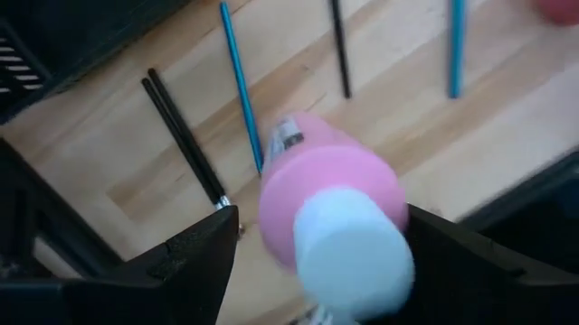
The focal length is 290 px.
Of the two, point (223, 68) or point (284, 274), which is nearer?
point (223, 68)

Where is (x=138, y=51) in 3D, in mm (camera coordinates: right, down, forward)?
(-107, -80, 203)

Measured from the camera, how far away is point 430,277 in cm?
8.5

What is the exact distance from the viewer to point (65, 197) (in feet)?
0.748

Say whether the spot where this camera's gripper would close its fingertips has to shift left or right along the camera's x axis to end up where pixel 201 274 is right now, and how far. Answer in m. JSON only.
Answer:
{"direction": "left", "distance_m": 0.033}

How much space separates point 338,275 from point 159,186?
19.8 cm

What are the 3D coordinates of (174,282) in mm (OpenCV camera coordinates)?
(-25, 24, 61)

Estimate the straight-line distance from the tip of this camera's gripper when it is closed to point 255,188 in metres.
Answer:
0.129

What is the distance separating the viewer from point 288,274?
25.5cm

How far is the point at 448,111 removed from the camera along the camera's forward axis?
22.4 cm

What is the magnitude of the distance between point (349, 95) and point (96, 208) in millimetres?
217

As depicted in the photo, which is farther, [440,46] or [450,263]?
[440,46]

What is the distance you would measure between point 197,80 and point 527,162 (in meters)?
0.269

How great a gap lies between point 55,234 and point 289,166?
0.222 meters

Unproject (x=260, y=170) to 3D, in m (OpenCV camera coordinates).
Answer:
(-0.025, 0.004, 0.227)

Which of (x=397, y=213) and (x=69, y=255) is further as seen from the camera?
(x=69, y=255)

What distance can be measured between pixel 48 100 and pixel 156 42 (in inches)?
3.57

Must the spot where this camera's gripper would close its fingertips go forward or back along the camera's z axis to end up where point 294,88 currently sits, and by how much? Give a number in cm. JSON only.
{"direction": "forward", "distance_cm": 10.5}

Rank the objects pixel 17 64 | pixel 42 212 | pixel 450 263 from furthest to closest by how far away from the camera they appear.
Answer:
pixel 42 212
pixel 17 64
pixel 450 263

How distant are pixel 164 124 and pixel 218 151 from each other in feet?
0.144

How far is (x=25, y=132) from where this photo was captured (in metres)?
0.214

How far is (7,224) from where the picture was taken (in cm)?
18.8

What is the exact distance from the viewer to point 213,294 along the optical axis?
83mm

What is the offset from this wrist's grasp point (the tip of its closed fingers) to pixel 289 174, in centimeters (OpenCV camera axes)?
(-1.1, -1.6, -2.2)

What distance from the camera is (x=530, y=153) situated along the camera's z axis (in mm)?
236

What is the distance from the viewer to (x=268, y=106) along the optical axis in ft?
0.712

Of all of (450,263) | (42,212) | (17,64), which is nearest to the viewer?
(450,263)
